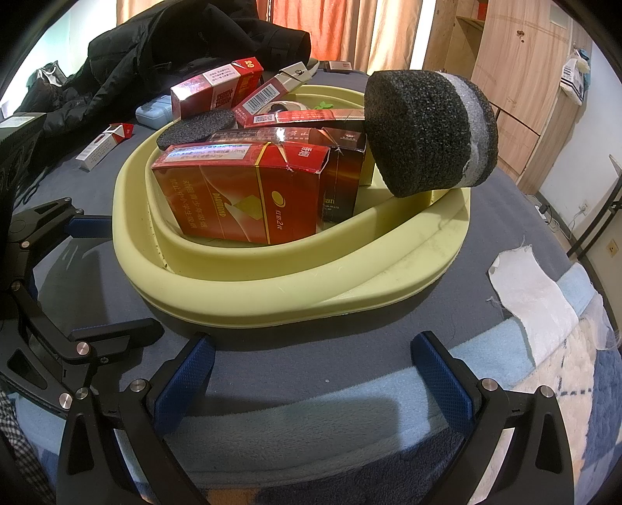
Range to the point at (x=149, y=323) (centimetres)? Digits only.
10.5
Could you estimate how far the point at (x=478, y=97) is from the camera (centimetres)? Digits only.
6.6
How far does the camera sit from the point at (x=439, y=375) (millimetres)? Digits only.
85
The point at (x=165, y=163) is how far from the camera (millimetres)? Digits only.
101
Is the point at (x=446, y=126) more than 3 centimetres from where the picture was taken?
yep
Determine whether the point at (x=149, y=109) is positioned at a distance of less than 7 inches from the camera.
nope
